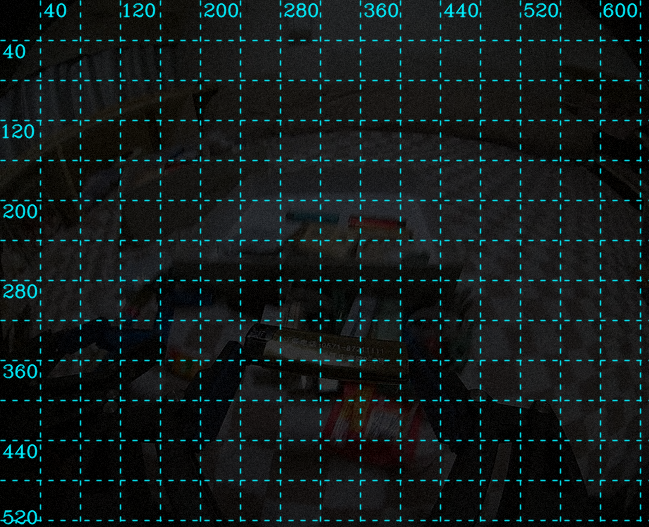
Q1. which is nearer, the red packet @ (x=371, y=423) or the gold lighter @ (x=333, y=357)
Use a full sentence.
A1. In the depth comparison of the red packet @ (x=371, y=423) and the gold lighter @ (x=333, y=357), the closer one is the gold lighter.

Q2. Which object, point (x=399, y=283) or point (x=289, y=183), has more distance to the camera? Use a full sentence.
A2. Of point (x=399, y=283) and point (x=289, y=183), the camera is farther from point (x=289, y=183).

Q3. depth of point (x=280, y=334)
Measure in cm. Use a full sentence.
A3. From where the picture was taken, point (x=280, y=334) is about 11.8 cm away.

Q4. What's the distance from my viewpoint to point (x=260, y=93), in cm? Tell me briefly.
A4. The camera is separated from point (x=260, y=93) by 82.4 cm.

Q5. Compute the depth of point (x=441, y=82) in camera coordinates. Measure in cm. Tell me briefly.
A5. The camera is separated from point (x=441, y=82) by 86.1 cm.

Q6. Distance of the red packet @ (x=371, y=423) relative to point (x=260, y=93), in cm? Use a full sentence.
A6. The 3D distance between point (x=260, y=93) and the red packet @ (x=371, y=423) comes to 116.0 cm.

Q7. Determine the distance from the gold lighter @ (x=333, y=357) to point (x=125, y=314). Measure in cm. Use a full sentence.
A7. Going straight from the gold lighter @ (x=333, y=357) to point (x=125, y=314) covers 27.1 cm.

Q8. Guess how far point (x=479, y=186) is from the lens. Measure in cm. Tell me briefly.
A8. The depth at point (x=479, y=186) is 45.6 cm.

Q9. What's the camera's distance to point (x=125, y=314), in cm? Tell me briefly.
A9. Point (x=125, y=314) has a depth from the camera of 22.6 cm.

